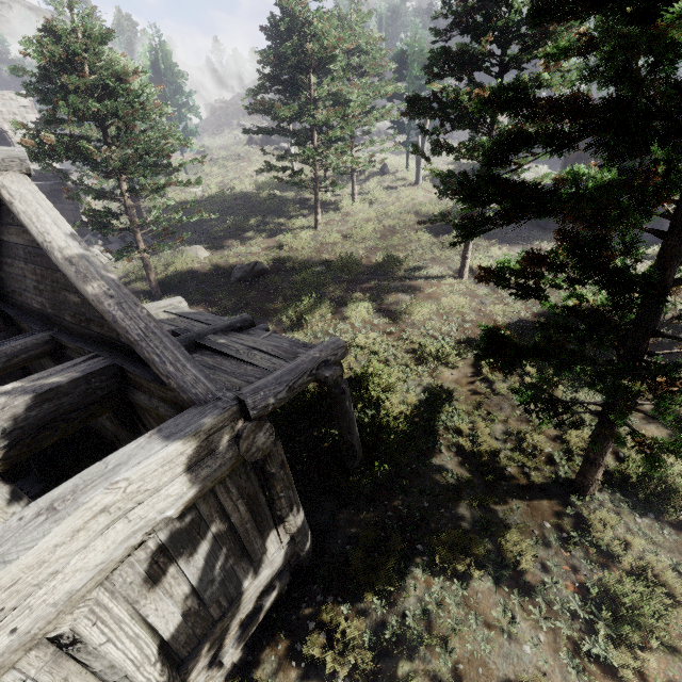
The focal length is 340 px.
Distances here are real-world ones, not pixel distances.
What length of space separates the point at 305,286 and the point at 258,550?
1199 cm

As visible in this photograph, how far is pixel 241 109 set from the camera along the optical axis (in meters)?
74.9

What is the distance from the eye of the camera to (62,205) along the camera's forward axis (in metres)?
24.0

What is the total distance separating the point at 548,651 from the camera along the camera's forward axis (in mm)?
5039

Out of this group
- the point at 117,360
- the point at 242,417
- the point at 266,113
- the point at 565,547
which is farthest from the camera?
the point at 266,113

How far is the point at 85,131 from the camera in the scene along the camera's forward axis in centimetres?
1659

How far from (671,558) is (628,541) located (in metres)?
0.69

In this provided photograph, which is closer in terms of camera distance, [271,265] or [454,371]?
[454,371]

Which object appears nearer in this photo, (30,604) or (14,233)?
(30,604)

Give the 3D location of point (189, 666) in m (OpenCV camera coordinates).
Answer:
(-1.87, 4.01, 4.20)

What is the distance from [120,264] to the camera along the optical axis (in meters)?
18.4

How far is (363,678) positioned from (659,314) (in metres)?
6.98

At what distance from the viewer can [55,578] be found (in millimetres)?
2754

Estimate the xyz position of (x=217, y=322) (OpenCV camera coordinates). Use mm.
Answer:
(-2528, -383, 7004)

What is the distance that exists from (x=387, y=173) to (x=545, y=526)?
99.2 ft

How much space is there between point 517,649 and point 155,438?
5.97 m

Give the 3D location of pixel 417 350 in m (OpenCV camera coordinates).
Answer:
(2.52, 0.30, 11.30)

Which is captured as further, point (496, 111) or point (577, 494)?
point (577, 494)

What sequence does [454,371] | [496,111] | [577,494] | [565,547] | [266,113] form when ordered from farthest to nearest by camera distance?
1. [266,113]
2. [454,371]
3. [577,494]
4. [565,547]
5. [496,111]

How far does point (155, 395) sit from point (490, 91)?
22.6 ft

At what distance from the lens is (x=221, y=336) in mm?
6199

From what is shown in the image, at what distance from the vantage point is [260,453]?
440 cm

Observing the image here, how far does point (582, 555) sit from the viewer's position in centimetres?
617
